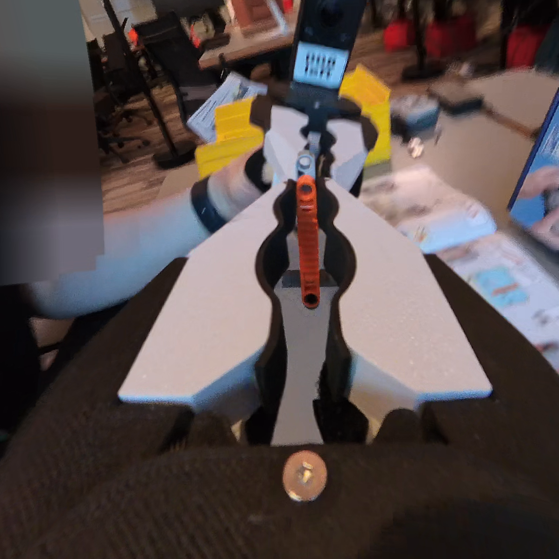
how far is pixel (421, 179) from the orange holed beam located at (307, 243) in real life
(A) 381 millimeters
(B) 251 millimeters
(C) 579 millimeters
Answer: (A) 381 millimeters
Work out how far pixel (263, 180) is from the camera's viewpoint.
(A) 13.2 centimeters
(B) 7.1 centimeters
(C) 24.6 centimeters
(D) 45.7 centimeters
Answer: (C) 24.6 centimeters
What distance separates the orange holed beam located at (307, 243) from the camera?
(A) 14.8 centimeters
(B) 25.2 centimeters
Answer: (A) 14.8 centimeters
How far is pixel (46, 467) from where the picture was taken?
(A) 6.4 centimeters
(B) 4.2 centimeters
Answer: (A) 6.4 centimeters
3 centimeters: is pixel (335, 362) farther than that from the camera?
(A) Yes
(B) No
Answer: (A) Yes
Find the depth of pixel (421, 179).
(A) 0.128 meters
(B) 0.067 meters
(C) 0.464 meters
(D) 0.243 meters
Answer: (C) 0.464 meters
